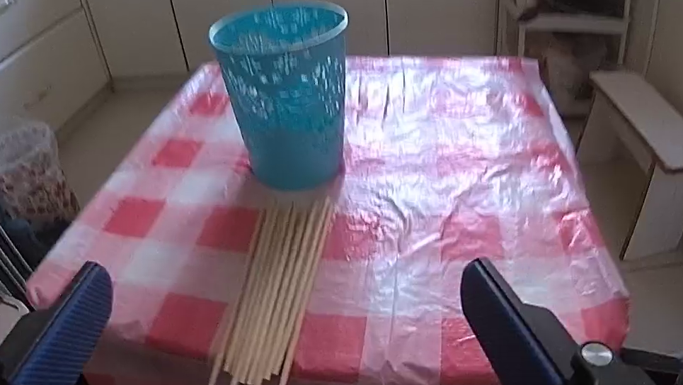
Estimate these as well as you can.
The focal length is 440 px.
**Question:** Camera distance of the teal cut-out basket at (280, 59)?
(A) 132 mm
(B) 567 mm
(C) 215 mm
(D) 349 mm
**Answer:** (D)

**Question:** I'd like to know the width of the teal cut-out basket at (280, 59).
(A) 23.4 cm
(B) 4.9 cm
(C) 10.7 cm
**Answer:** (C)

